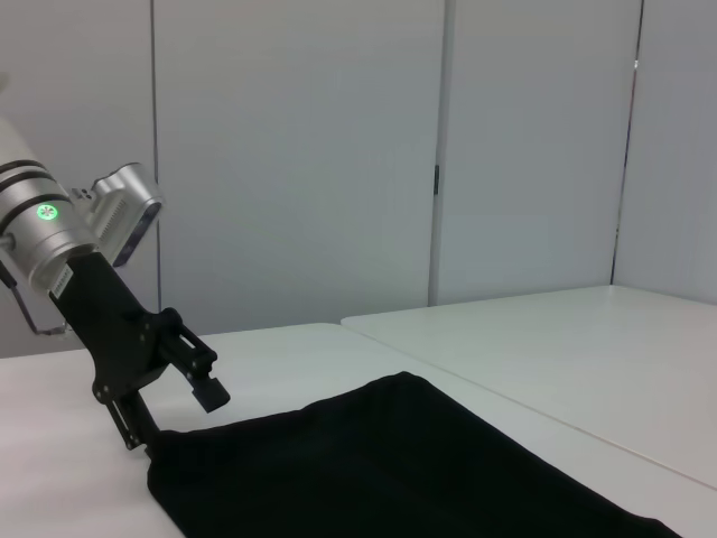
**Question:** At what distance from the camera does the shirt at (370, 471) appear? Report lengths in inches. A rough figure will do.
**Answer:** 19 in.

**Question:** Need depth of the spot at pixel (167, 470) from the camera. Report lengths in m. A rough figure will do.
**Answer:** 0.46 m.

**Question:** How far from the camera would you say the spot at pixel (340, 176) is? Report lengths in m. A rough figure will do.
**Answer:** 0.94 m.

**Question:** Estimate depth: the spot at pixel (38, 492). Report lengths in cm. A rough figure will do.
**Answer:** 44 cm.

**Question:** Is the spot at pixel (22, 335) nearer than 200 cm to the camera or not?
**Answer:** Yes.

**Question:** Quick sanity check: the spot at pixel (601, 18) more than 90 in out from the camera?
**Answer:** No.

